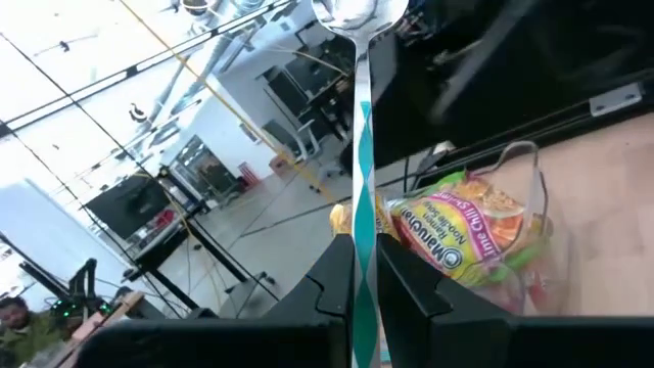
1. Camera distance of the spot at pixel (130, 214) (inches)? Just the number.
95.4
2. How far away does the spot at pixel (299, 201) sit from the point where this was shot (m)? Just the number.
4.480
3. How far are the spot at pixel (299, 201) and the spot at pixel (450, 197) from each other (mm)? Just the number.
4170
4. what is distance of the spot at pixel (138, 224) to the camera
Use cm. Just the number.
244.5
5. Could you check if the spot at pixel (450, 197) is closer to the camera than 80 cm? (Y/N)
Y
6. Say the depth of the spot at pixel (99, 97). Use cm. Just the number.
422.4
